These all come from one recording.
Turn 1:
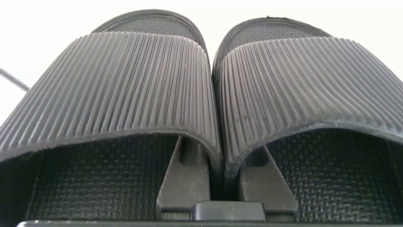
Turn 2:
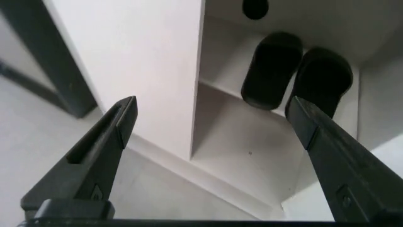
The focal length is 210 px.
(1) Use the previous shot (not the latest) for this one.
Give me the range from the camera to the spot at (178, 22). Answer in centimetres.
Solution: 12.9
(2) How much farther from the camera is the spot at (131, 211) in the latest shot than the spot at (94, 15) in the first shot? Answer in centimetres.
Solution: 25.9
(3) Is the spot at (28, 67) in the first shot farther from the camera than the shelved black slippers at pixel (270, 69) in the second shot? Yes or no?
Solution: no
